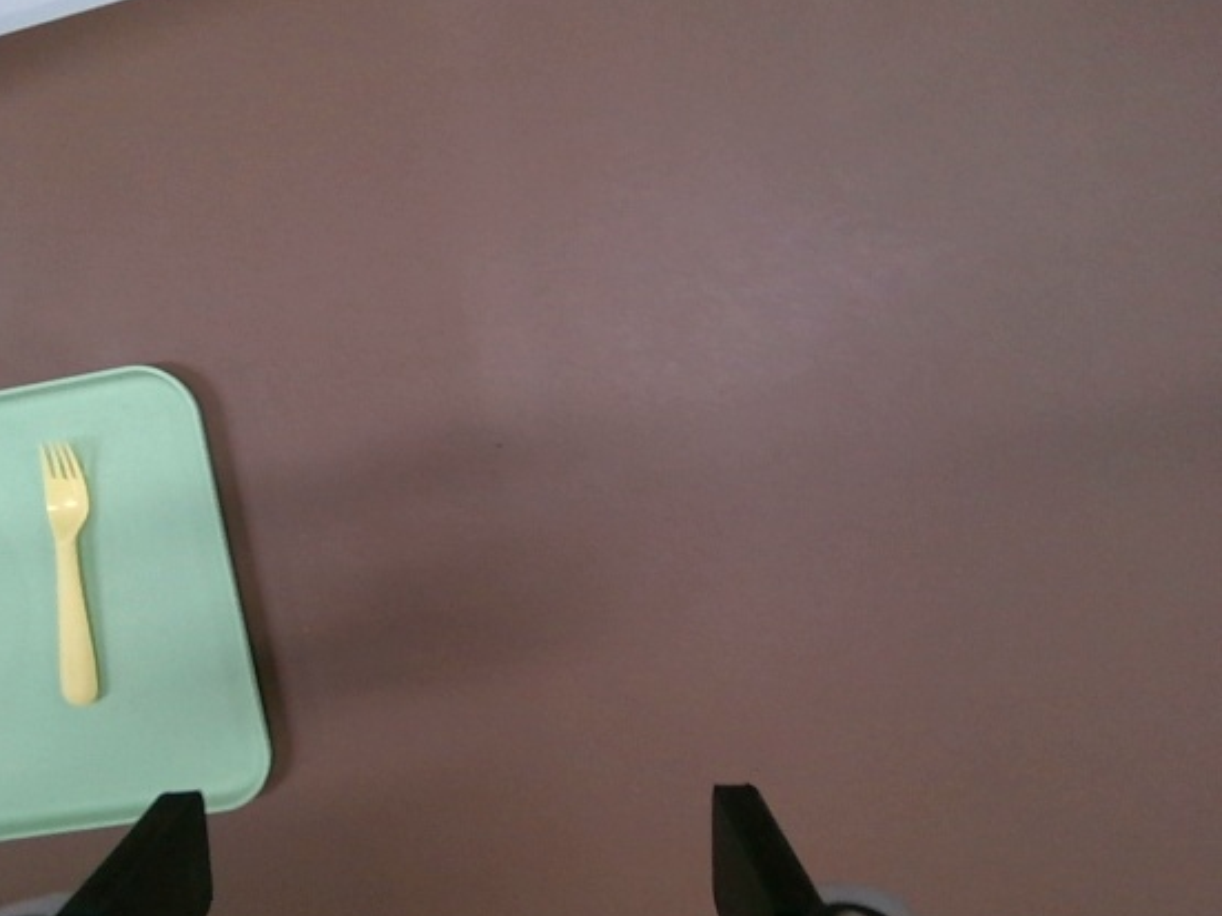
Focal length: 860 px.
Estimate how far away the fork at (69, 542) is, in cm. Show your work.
True size: about 15.7 cm
Edge pixels: (61, 442), (84, 704)
Size in the image = sqrt((84 - 61)^2 + (704 - 442)^2) = 263 px
Depth = focal length * true size / size in the image = 860 * 15.7 / 263 = 51.3 cm
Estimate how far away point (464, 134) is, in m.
0.462
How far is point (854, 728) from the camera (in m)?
0.482
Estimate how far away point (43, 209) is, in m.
0.484
